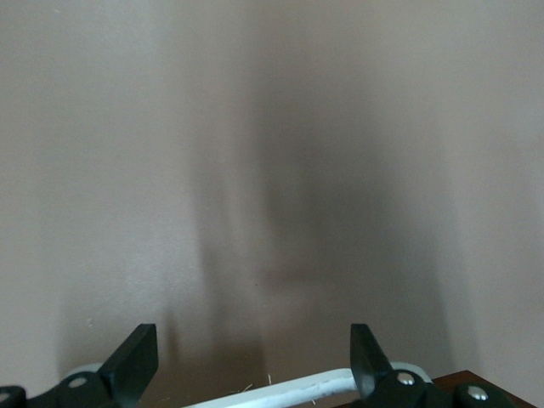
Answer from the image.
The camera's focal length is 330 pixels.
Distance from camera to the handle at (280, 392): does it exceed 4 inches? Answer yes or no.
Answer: yes
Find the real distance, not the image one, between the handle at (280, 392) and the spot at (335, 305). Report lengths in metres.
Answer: Going straight from the handle at (280, 392) to the spot at (335, 305) covers 0.155 metres.
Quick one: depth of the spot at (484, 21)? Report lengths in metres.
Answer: The camera is separated from the spot at (484, 21) by 0.356 metres.
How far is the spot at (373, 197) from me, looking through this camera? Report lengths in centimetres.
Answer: The camera sees the spot at (373, 197) at a depth of 32.5 centimetres.
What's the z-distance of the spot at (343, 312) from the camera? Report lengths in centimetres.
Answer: The z-distance from the camera to the spot at (343, 312) is 31.3 centimetres.
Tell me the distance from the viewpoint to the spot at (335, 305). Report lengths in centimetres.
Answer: Looking through the camera, the spot at (335, 305) is about 31.3 centimetres away.
